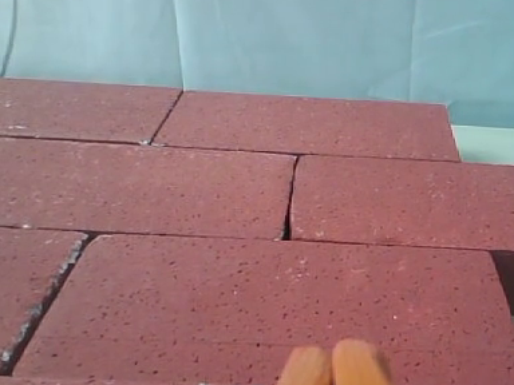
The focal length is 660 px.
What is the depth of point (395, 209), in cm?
43.8
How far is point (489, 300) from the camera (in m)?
0.36
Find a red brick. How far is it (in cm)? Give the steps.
Position in the image: (213, 310)
Edge pixels: (54, 303), (511, 325)
Span in pixels = sqrt((511 - 54)^2 + (325 - 303)^2) = 458 px
Actual span ≈ 23.6 cm
Distance = focal length * actual span / span in pixels = 660 * 23.6 / 458 = 34.0 cm
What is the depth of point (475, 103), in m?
0.71
